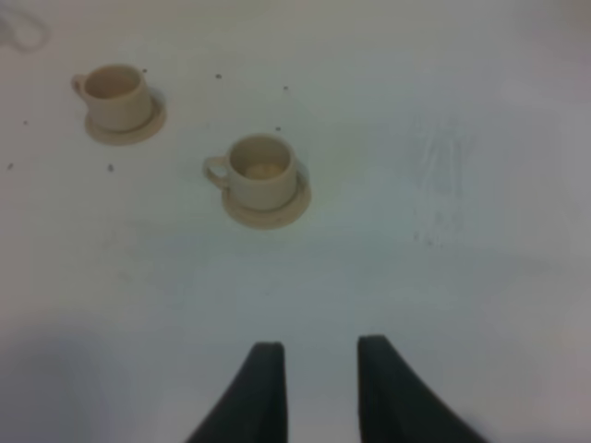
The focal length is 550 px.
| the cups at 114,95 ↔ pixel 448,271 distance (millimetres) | 352 |
